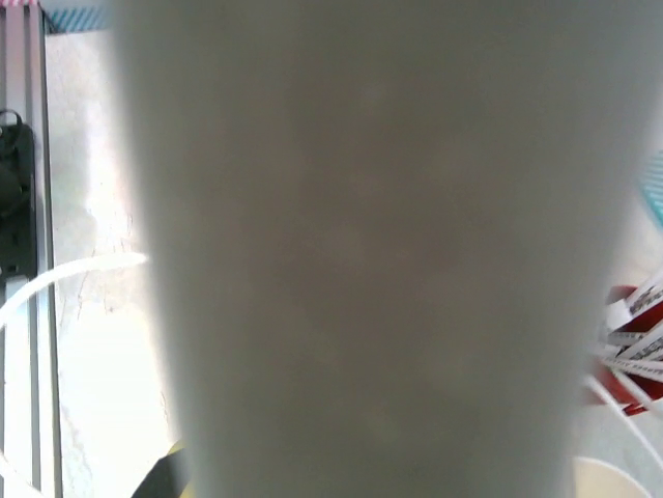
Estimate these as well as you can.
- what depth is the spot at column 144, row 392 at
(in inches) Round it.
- 15in
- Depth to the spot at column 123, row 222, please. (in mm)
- 455mm
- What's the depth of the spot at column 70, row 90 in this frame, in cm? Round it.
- 52cm
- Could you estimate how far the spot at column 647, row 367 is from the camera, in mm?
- 342mm
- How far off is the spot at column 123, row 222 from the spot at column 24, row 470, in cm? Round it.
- 25cm
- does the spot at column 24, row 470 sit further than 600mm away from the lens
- no
